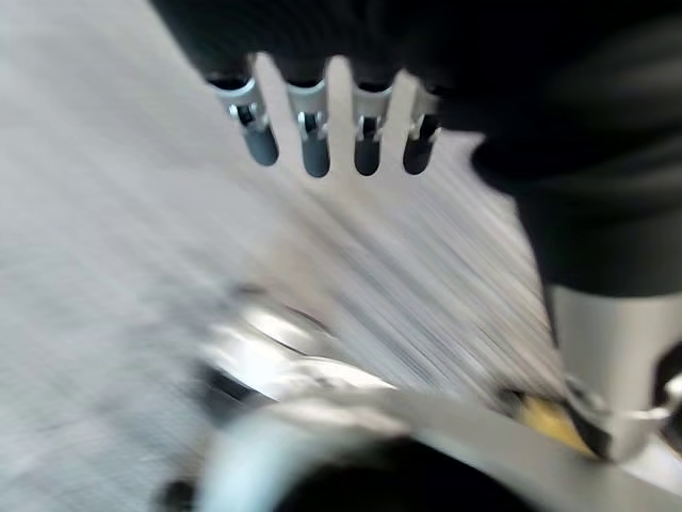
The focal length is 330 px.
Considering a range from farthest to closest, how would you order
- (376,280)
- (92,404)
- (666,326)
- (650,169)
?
(376,280), (92,404), (666,326), (650,169)

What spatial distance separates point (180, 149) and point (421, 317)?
581 millimetres

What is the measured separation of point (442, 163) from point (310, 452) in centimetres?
79.0

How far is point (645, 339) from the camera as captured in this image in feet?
0.330

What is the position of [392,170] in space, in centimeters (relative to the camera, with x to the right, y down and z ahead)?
(10.3, -24.1, 76.7)

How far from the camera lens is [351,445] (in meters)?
0.168

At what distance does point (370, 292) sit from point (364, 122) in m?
0.577

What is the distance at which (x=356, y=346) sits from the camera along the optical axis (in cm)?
67.2

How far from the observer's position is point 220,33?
0.075 m

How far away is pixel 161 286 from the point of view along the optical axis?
56.5 cm

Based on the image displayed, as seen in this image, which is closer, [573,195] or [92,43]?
[573,195]

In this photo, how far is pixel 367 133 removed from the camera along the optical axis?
0.455 ft

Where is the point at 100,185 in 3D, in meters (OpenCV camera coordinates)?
(-0.410, -0.149, 0.557)

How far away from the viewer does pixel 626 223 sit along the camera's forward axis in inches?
3.34

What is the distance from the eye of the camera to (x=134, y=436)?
0.528m

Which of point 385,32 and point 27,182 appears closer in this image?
point 385,32

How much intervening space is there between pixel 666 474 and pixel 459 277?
604 millimetres

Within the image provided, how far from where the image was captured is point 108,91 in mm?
582

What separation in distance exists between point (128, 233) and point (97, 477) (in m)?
0.382

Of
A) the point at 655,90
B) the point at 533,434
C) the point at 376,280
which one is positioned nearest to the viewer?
the point at 655,90

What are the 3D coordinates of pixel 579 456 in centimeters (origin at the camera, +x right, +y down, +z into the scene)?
(10.0, 7.8, 14.4)

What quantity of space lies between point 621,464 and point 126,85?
0.798 m

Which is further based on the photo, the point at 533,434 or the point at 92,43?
the point at 92,43
